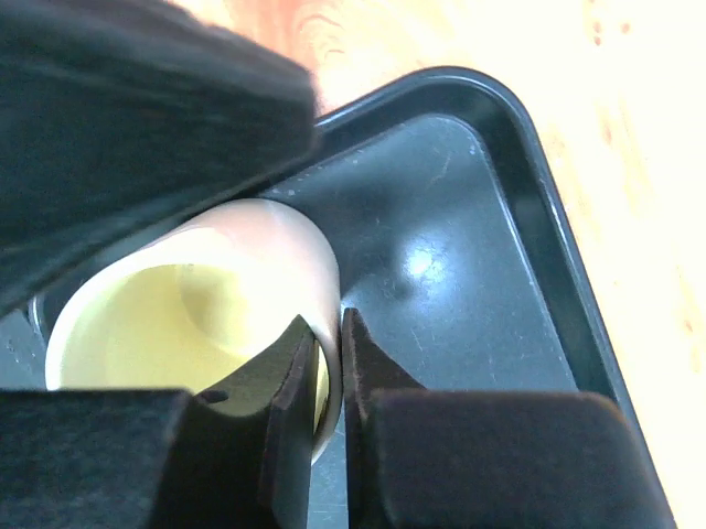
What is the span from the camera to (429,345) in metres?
0.21

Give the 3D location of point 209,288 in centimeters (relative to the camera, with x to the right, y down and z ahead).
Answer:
(-5.9, 1.1, 17.9)

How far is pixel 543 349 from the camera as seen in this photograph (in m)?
0.21

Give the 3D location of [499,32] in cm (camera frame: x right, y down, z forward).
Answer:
(6.2, -9.6, 17.8)

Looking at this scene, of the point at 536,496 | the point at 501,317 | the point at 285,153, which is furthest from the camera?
the point at 501,317

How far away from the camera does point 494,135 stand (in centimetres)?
17.9

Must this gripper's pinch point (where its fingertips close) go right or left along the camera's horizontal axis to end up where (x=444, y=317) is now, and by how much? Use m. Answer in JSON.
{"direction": "right", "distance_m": 0.052}

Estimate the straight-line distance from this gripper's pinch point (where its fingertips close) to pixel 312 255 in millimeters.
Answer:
26

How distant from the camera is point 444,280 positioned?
20.5 centimetres

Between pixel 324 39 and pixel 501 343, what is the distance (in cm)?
16.3

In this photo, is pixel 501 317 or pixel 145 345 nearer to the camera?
pixel 145 345

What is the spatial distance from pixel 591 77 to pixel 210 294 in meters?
0.18

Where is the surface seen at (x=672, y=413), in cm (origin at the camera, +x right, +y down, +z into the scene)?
(16.4, 7.7, 21.6)

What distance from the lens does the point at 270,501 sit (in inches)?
2.48

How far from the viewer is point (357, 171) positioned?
19.5 centimetres

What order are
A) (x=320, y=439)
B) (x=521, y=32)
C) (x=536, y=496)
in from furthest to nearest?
(x=521, y=32), (x=320, y=439), (x=536, y=496)

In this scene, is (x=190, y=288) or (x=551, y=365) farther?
(x=551, y=365)

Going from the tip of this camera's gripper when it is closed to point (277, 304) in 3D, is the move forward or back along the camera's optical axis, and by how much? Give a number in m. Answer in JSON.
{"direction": "forward", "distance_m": 0.031}

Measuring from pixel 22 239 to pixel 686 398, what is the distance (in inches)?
10.78

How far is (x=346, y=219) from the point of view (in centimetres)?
20.1

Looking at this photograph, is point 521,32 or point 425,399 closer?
point 425,399

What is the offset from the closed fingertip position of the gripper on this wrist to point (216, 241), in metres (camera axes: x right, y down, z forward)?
(-0.030, -0.025, -0.030)

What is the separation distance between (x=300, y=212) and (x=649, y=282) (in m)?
0.17

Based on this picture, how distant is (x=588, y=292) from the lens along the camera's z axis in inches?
7.01

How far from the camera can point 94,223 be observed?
46mm

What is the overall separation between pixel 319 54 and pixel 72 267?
0.538 feet

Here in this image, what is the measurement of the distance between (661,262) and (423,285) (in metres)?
0.11
